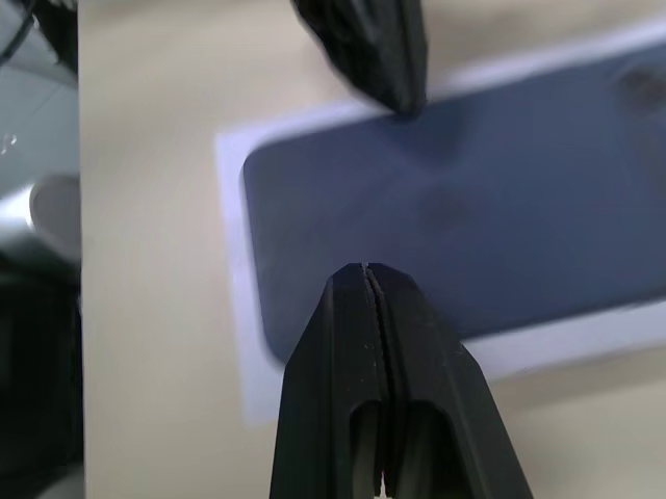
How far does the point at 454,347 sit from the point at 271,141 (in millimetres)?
103

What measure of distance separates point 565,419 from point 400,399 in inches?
2.81

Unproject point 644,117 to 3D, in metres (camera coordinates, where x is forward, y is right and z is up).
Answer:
(0.122, 0.095, 0.040)

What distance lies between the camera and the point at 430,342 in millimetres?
66

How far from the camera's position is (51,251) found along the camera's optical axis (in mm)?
292

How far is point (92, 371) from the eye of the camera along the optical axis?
13.8 cm

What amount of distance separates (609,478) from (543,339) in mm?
37

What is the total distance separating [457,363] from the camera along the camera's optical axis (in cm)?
6.4

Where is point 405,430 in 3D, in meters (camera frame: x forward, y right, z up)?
(0.059, 0.011, -0.026)

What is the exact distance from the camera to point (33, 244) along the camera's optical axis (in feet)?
0.94

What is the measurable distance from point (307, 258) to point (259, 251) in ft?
0.06

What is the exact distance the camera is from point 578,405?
104mm

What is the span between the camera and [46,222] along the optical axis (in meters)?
0.29

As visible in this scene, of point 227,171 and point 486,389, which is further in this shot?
point 227,171

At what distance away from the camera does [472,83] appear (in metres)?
0.14

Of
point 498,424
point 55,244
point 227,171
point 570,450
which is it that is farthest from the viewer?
point 55,244

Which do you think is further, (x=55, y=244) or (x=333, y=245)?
(x=55, y=244)
